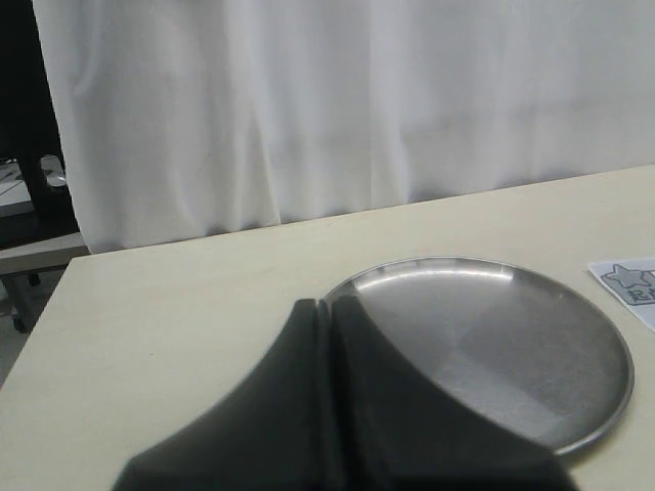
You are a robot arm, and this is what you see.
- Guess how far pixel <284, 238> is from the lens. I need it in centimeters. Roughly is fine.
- Roughly 66 cm.
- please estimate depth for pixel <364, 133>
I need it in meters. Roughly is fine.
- Roughly 0.67 m.
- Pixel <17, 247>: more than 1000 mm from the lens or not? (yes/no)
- No.
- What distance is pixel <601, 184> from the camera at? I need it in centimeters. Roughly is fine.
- Roughly 73 cm.
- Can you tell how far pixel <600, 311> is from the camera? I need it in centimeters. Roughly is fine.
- Roughly 44 cm.
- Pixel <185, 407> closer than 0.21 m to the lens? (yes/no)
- No.
